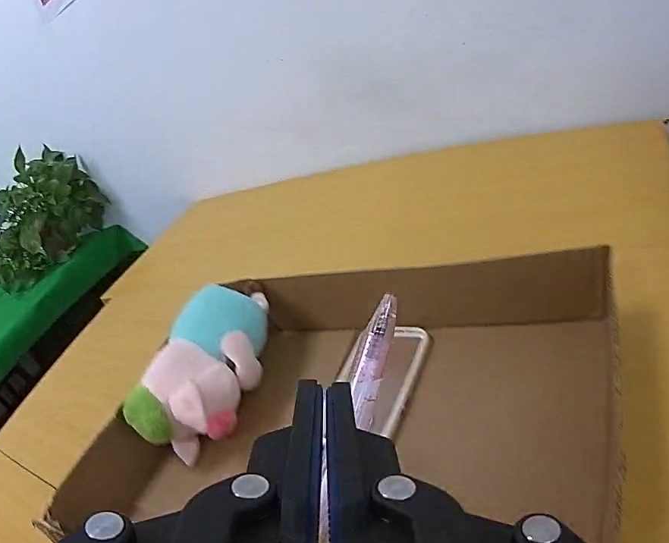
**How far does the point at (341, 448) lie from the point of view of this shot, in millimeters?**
That's 94 mm.

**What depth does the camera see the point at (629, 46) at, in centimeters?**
Estimated at 61.2 cm.

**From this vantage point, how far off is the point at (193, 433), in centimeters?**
Around 43.0 cm.

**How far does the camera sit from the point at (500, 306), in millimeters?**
424 mm.

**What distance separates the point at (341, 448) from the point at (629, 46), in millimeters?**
I get 840 mm.

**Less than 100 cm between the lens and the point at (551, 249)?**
Yes.

